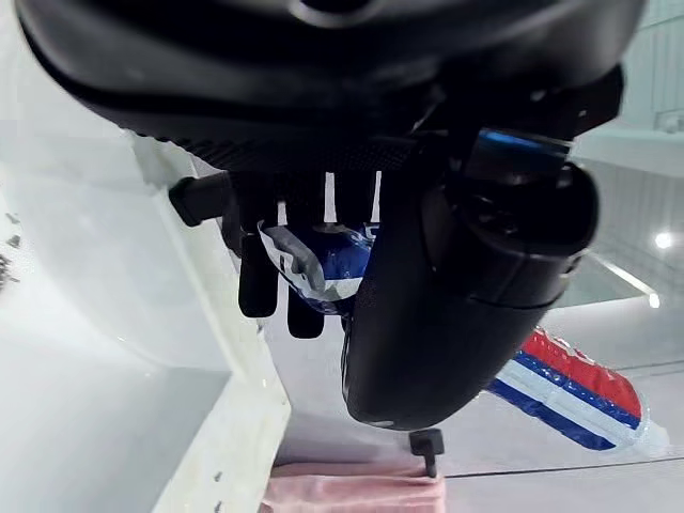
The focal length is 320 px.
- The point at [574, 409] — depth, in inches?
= 4.4
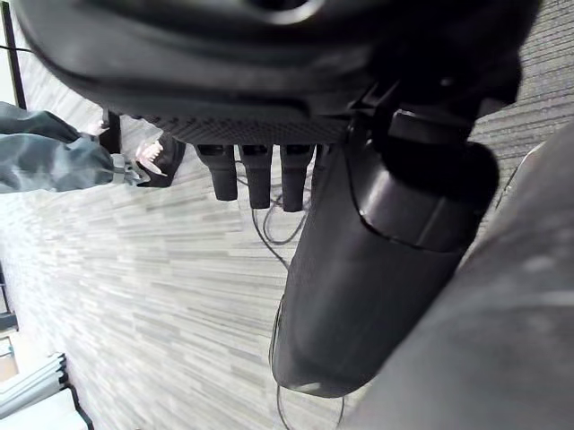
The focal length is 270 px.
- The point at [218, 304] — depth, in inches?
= 39.0
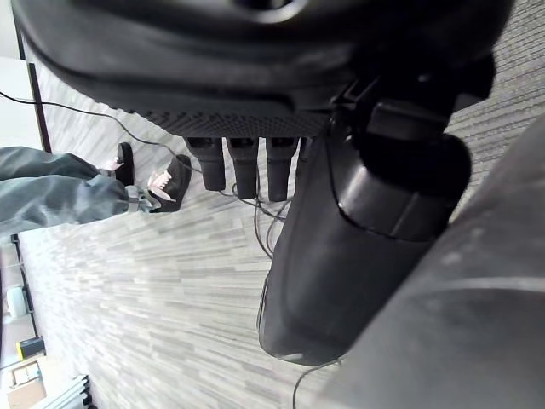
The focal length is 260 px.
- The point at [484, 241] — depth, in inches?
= 2.5
